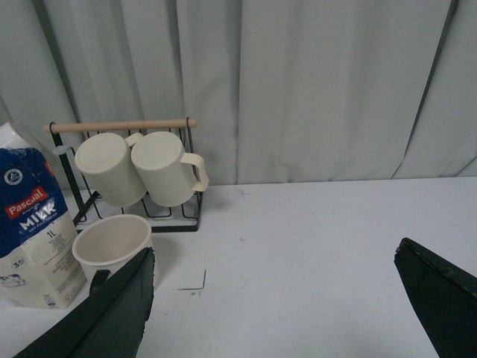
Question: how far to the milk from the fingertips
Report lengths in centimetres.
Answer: 33.5 cm

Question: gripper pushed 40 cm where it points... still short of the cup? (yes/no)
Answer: no

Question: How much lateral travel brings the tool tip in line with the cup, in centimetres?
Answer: 18.8 cm left

